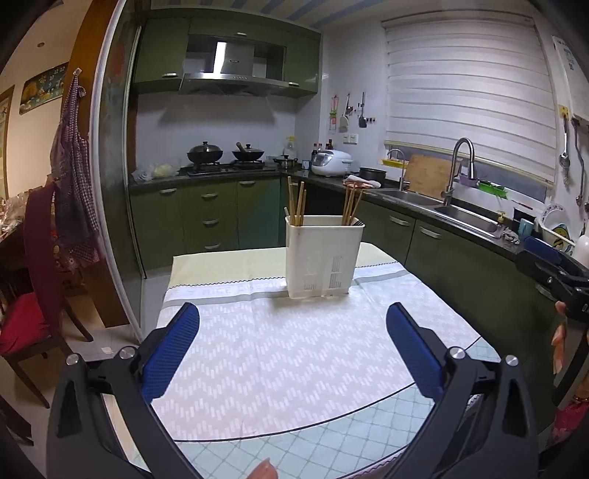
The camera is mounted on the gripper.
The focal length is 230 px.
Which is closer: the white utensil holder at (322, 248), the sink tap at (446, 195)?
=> white utensil holder
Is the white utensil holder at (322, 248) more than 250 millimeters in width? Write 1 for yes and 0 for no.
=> 0
